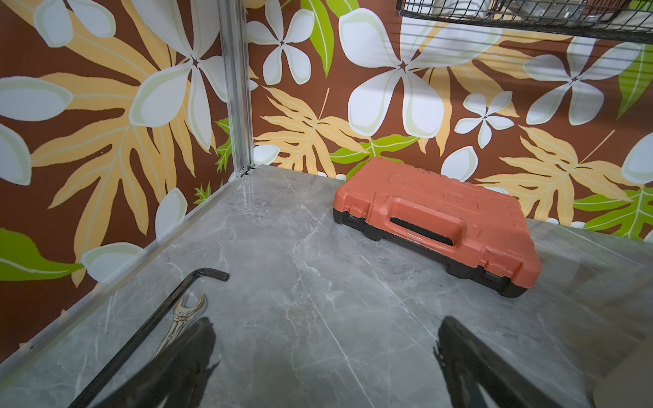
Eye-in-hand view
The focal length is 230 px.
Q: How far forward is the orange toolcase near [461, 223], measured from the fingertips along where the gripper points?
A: 202 millimeters
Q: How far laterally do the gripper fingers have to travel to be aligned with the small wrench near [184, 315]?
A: Left 140 millimeters
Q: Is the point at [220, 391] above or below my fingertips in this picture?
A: Below
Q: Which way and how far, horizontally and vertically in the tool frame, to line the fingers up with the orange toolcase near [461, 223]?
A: Right 185 millimeters; down 77 millimeters
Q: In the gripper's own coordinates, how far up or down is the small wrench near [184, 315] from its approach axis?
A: Down 111 millimeters
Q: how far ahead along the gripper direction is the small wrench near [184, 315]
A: 94 millimeters
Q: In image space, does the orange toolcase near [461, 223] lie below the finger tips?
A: No
